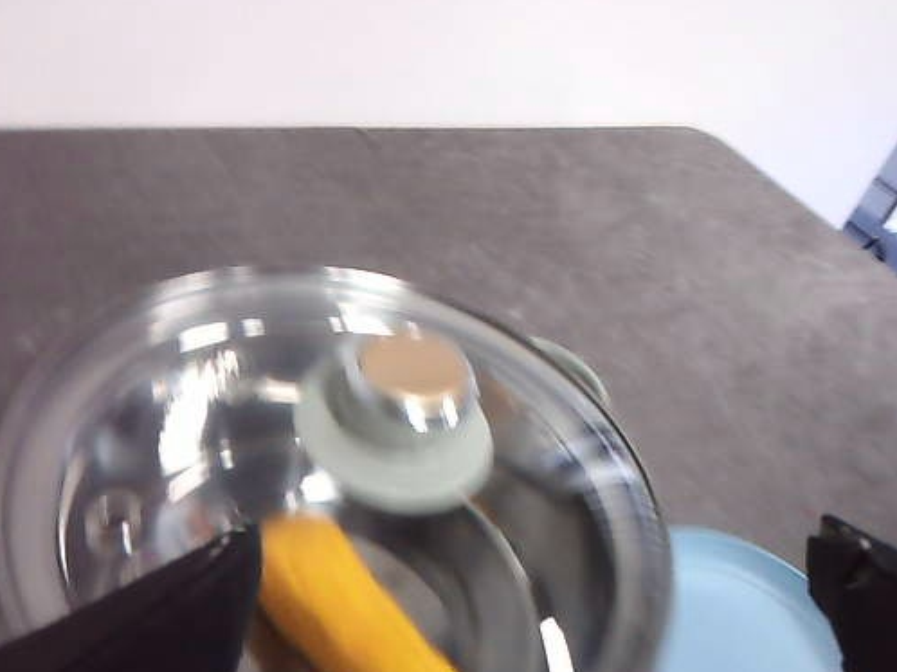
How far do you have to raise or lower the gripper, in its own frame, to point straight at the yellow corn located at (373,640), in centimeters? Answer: down 13
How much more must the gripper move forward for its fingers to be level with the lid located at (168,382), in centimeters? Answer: 19
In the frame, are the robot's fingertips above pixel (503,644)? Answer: yes
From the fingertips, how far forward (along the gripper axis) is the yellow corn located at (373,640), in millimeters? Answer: 144
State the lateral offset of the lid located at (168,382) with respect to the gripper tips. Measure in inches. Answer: left 6
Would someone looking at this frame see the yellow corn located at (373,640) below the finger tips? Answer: yes
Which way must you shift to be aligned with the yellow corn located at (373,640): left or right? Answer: left
